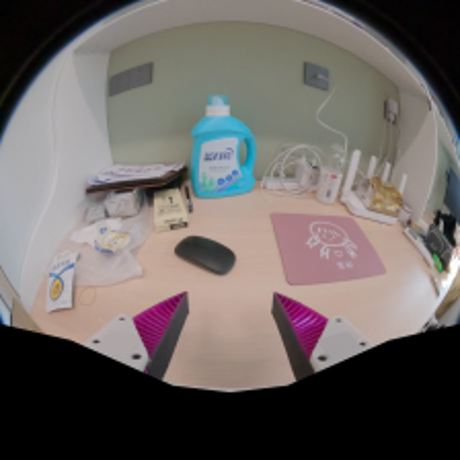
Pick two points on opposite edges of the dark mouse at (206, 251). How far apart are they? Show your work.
Actual span ≈ 4.9 cm
Opposite edges: (200, 266), (211, 241)
Span in pixels = sqrt((211 - 200)^2 + (266 - 241)^2) = 27 px
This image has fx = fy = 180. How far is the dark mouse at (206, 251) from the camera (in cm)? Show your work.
Distance = focal length * actual span / span in pixels = 180 * 4.9 / 27 = 32.7 cm
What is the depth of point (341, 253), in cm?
32.8
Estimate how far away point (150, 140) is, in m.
0.50
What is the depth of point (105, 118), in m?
0.41
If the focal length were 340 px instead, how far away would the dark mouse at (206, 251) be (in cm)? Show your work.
Distance = focal length * actual span / span in pixels = 340 * 4.9 / 27 = 61.7 cm
